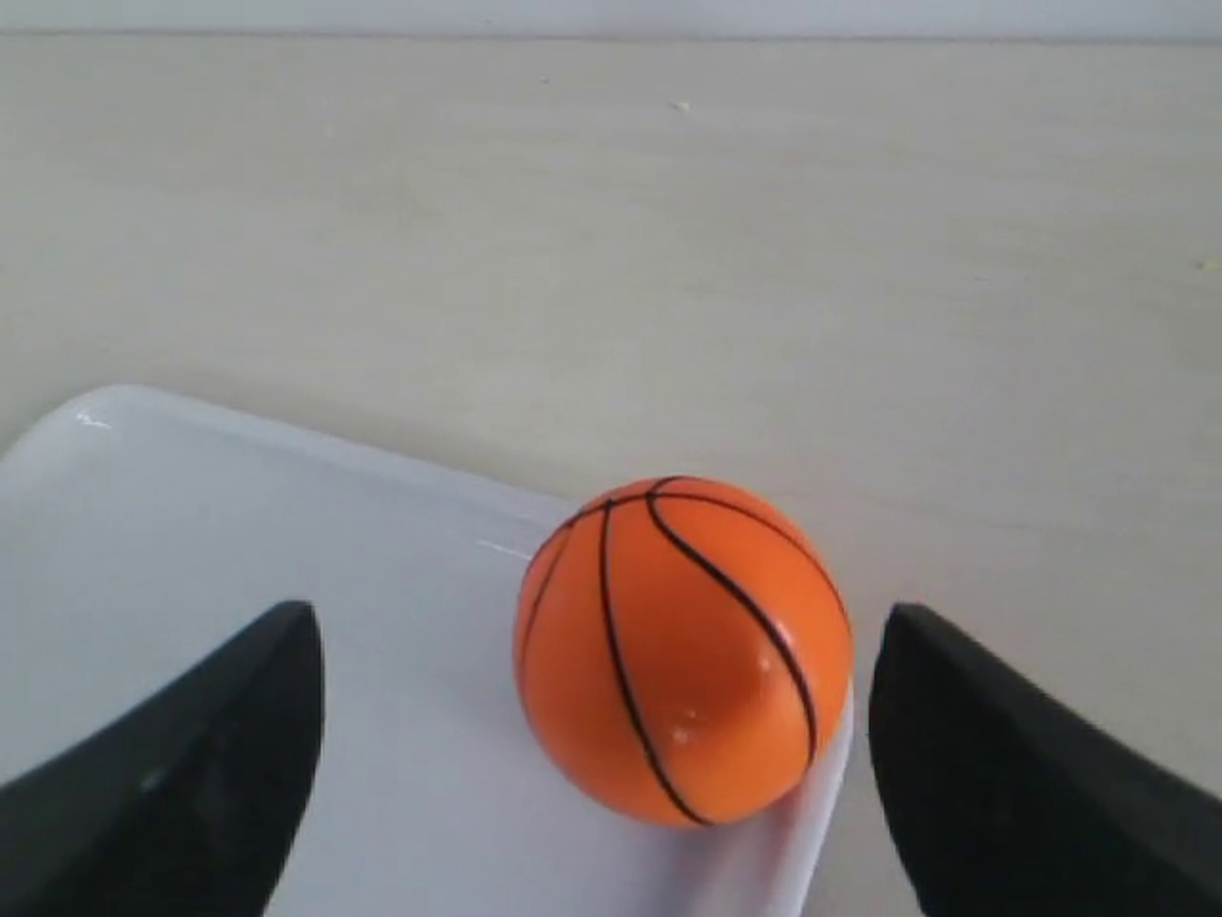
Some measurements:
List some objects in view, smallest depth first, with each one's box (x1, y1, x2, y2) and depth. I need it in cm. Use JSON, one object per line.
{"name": "orange basketball", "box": [514, 478, 853, 825], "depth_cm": 13.1}
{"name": "white plastic tray", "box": [0, 386, 852, 917], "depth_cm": 27.0}

